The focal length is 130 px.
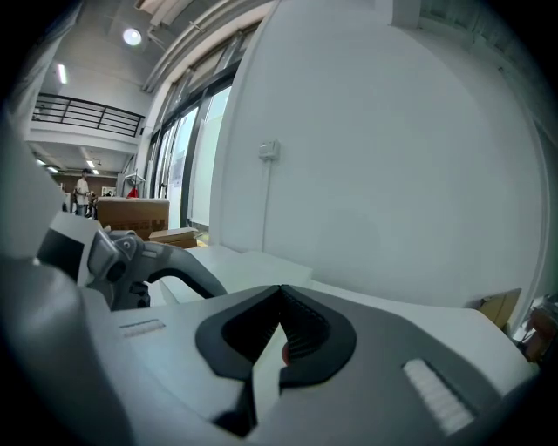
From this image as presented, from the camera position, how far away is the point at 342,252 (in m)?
0.449

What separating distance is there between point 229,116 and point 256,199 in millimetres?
579

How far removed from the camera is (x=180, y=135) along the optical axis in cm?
154.2

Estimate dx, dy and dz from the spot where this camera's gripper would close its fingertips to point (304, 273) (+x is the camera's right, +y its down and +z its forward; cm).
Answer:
(7.2, 9.2, 23.4)

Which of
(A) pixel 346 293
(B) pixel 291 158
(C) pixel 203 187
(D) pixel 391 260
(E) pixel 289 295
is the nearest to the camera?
(E) pixel 289 295

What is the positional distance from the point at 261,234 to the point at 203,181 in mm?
1157

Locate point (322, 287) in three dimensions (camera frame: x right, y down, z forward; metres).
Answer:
(0.127, 0.204, 0.370)

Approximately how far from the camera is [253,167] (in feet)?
1.984

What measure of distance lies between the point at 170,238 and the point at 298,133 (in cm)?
83.7

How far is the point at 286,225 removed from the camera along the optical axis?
54.3cm

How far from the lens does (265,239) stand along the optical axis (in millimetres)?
586

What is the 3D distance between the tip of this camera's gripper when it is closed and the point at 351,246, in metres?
0.422

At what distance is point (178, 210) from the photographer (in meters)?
1.490

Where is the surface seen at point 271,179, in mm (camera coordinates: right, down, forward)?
(-41, -182, 568)

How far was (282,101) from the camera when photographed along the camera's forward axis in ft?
1.700

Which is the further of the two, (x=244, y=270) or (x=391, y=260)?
(x=391, y=260)

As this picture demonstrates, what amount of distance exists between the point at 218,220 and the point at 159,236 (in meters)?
0.346

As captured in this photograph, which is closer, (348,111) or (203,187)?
(348,111)

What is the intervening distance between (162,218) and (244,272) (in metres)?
0.829

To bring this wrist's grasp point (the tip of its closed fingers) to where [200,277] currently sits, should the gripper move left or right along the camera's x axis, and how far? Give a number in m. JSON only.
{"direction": "left", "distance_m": 0.071}

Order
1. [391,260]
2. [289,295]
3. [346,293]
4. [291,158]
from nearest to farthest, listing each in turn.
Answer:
1. [289,295]
2. [346,293]
3. [391,260]
4. [291,158]

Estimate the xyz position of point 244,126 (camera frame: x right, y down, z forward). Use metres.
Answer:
(-0.200, -0.519, 0.621)

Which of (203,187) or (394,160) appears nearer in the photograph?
(394,160)

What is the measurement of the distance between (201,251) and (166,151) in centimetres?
232.7

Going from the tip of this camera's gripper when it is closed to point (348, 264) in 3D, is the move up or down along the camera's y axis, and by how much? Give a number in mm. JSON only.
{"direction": "down", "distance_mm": 107}

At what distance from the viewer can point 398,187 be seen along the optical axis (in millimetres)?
357

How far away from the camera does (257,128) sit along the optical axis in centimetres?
58.6
